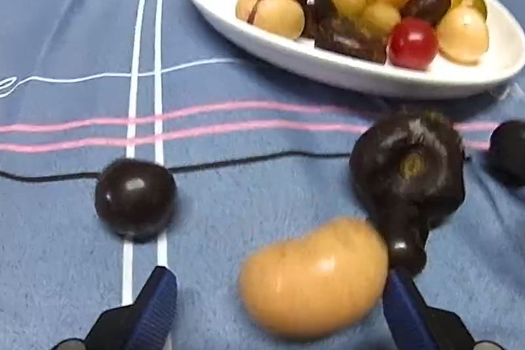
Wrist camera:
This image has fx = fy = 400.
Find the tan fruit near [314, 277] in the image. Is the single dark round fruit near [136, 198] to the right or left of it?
left
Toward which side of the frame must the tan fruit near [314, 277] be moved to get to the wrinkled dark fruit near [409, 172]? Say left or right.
right
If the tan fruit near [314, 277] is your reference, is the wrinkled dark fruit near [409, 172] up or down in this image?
up
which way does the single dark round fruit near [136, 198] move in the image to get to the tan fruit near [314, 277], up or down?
down
